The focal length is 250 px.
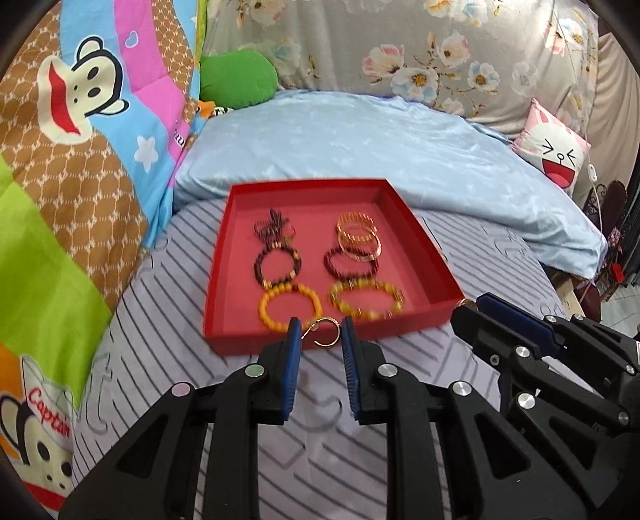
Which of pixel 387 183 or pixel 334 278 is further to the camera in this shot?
pixel 387 183

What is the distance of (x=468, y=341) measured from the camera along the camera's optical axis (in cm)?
10.6

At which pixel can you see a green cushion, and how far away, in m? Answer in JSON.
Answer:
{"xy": [238, 80], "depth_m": 0.692}

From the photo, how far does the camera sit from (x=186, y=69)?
0.39 m

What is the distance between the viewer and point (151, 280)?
265 millimetres

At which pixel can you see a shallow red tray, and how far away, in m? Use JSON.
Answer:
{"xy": [424, 260], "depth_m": 0.280}

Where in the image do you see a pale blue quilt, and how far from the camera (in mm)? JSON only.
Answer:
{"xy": [360, 140], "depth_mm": 523}

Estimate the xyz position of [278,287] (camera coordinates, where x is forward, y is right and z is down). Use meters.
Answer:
(0.268, -0.045, 0.029)

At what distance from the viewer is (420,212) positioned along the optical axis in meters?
0.39

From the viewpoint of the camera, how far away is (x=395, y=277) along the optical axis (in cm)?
28.9

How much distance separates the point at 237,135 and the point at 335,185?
1.078 ft

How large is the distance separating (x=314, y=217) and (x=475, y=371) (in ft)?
0.97

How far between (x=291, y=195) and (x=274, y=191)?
0.03 m

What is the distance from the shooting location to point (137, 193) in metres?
0.28

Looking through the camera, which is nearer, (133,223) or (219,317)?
(219,317)

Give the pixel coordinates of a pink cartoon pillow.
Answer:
(556,148)

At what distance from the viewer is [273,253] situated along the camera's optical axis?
0.31 meters

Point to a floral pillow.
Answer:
[440,60]

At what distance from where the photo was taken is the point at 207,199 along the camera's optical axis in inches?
15.55

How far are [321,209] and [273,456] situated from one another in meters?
0.33

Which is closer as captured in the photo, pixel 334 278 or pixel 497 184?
pixel 334 278

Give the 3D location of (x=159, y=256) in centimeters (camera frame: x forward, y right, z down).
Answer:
(29.6, -22.7, -0.5)

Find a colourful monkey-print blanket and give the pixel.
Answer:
(60, 160)
